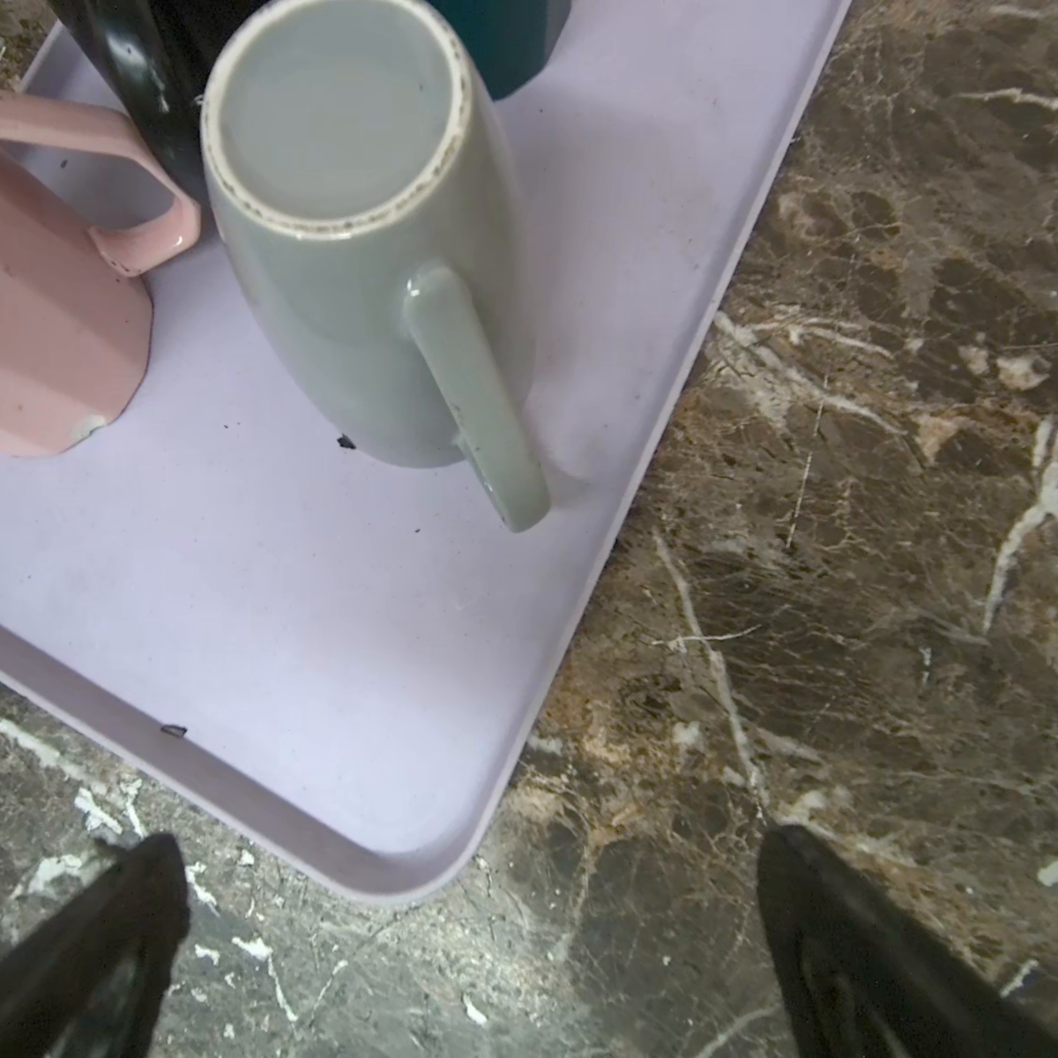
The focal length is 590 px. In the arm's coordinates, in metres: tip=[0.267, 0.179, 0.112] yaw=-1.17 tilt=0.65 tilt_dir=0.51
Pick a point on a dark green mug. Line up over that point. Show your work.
Dark green mug: pixel (490, 34)
Spot straight below the gripper: (496, 748)
Error right in the picture ~ 0.001 m
Error up in the picture ~ 0.219 m
Picture right, in the arm's axes = (cos(yaw), sin(yaw)) = (cos(-1.17), sin(-1.17)) = (0.390, -0.921)
Picture up, in the arm's axes = (-sin(yaw), cos(yaw)) = (0.921, 0.390)
Move = error right * picture right + error up * picture up = 0.001 * (0.390, -0.921) + 0.219 * (0.921, 0.390) = (0.202, 0.084) m
Goal = tip + move = (0.267, 0.179) + (0.202, 0.084) = (0.469, 0.263) m
Length of the move = sqrt(0.202**2 + 0.084**2) = 0.219 m
Lined up to begin with (within 0.02 m)? 0.219 >= 0.02, so no
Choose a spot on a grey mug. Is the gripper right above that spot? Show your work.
Grey mug: pixel (361, 185)
Spot straight below the gripper: (496, 748)
Error right in the picture ~ -0.019 m
Error up in the picture ~ 0.110 m
Picture right, in the arm's axes = (cos(yaw), sin(yaw)) = (cos(-1.17), sin(-1.17)) = (0.390, -0.921)
Picture up, in the arm's axes = (-sin(yaw), cos(yaw)) = (0.921, 0.390)
Move = error right * picture right + error up * picture up = -0.019 * (0.390, -0.921) + 0.110 * (0.921, 0.390) = (0.094, 0.060) m
Goal = tip + move = (0.267, 0.179) + (0.094, 0.060) = (0.361, 0.239) m
Length of the move = sqrt(0.094**2 + 0.060**2) = 0.112 m
Lined up (within 0.02 m)? 0.112 >= 0.02, so no
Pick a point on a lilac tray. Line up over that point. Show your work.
Lilac tray: pixel (208, 575)
Spot straight below the gripper: (496, 748)
Error right in the picture ~ -0.100 m
Error up in the picture ~ 0.053 m
Picture right, in the arm's axes = (cos(yaw), sin(yaw)) = (cos(-1.17), sin(-1.17)) = (0.390, -0.921)
Picture up, in the arm's axes = (-sin(yaw), cos(yaw)) = (0.921, 0.390)
Move = error right * picture right + error up * picture up = -0.100 * (0.390, -0.921) + 0.053 * (0.921, 0.390) = (0.010, 0.113) m
Goal = tip + move = (0.267, 0.179) + (0.010, 0.113) = (0.277, 0.292) m
Length of the move = sqrt(0.010**2 + 0.113**2) = 0.113 m
Lined up to begin with (within 0.02 m)? 0.113 >= 0.02, so no
